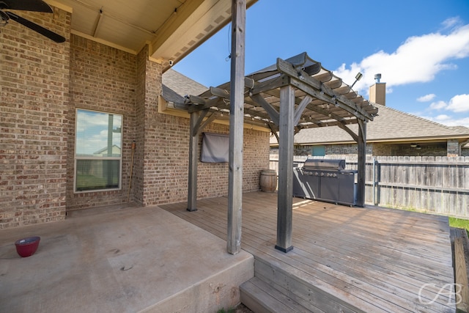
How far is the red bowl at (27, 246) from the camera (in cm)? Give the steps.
Edges: (14, 245), (39, 245)
Real size ≈ 28.9 cm
Size in pixels = 39 - 14 = 25 px
Focal length ≈ 190 px
Depth = focal length × real size / size in pixels = 190 × 28.9 / 25 = 219.6 cm
